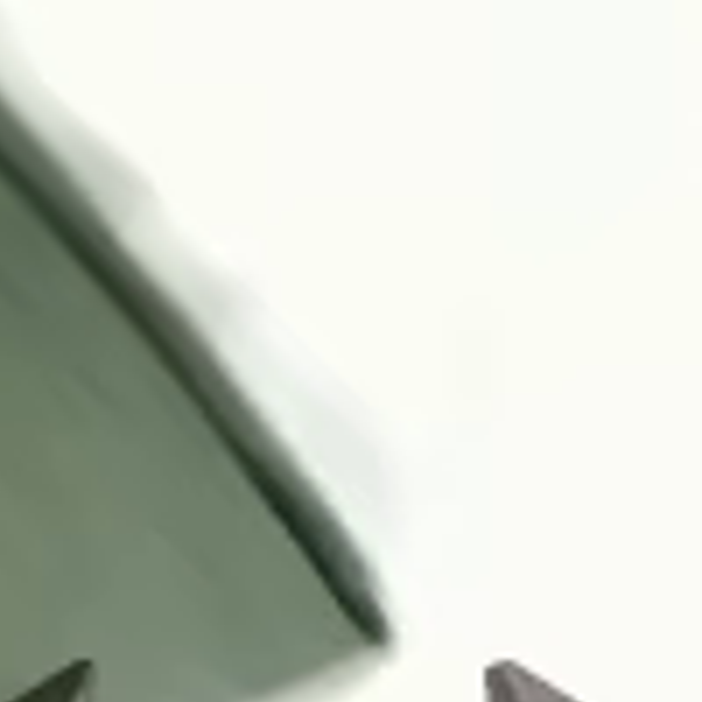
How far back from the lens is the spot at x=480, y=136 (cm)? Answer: 19.2 cm
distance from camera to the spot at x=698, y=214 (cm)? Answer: 18.5 cm
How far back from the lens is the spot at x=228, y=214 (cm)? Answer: 21.3 cm
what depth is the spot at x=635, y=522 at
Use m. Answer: 0.207 m
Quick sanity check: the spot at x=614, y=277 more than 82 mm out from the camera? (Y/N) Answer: Y
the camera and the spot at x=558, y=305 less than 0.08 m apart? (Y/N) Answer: N
